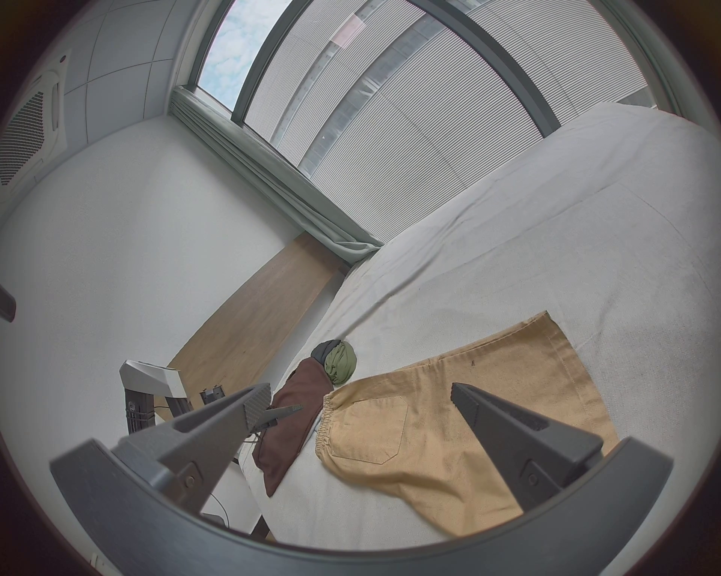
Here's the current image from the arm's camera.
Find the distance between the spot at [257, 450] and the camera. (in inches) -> 17.8 inches
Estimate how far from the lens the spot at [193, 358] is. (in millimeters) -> 721 millimeters
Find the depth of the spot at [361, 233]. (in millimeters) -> 1320 millimeters
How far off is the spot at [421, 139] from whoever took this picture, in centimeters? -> 88.3 centimeters
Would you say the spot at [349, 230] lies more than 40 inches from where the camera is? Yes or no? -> yes
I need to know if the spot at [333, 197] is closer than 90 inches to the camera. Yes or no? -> yes
